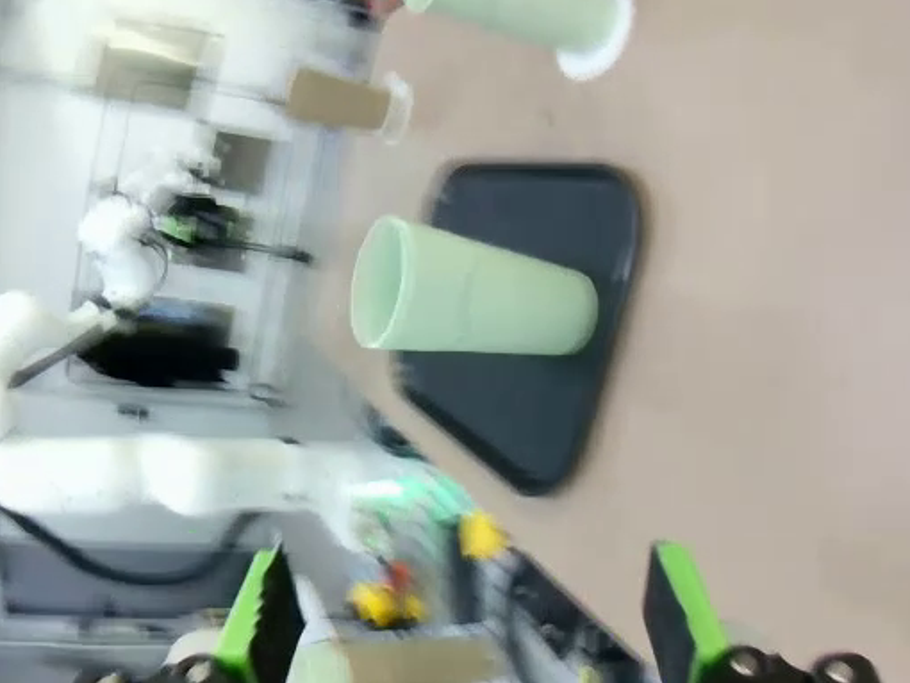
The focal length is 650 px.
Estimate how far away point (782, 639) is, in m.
0.31
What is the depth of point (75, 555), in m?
0.81
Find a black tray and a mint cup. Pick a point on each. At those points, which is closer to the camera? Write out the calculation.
Black tray: pixel (521, 411), depth ≈ 53.8 cm
Mint cup: pixel (430, 289), depth ≈ 39.2 cm
Comparison: 39.2 < 53.8
Closer: mint cup
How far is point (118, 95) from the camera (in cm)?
342.8
